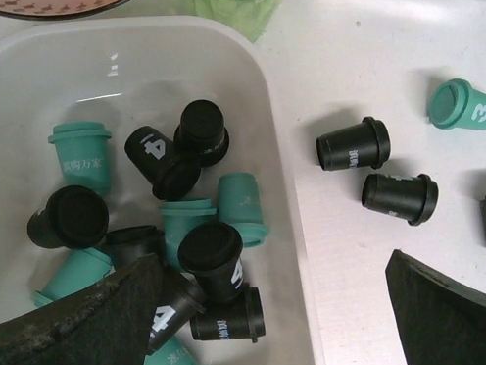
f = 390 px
- Determine the length of the black coffee capsule seen at (173, 170). In centimeters, please.
- 4.9 cm.
- In the real world, how wide is the black coffee capsule seen at (173, 170), in centimeters?
- 2.7 cm.
- Guess how far the green cup seen at (457, 106) is from the lens. In centimeters, please.
- 26.4 cm.
- Find the distance between the green cup seen at (457, 106) and the black coffee capsule seen at (173, 170). In centimeters, please.
- 19.8 cm.
